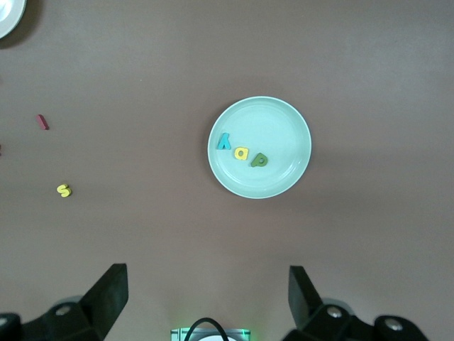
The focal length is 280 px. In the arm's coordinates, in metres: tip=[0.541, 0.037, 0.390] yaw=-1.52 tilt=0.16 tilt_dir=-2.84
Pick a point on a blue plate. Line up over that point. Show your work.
Blue plate: pixel (264, 124)
Spot straight below the gripper: (213, 151)
Offset right in the image ≈ 0.100 m
Offset up in the image ≈ 0.047 m
Image right, in the arm's axes = (cos(yaw), sin(yaw)) = (cos(-1.52), sin(-1.52)) = (0.051, -0.999)
Image up, in the arm's axes = (-sin(yaw), cos(yaw)) = (0.999, 0.051)
Move = offset right × image right + offset up × image up = 0.100 × (0.051, -0.999) + 0.047 × (0.999, 0.051) = (0.052, -0.098) m
Target = tip + move = (0.541, 0.037) + (0.052, -0.098) = (0.593, -0.061) m
Length of the move = √(0.052² + (-0.098)²) = 0.111 m
Lined up already (within 0.02 m)? 0.111 ≥ 0.02, so no
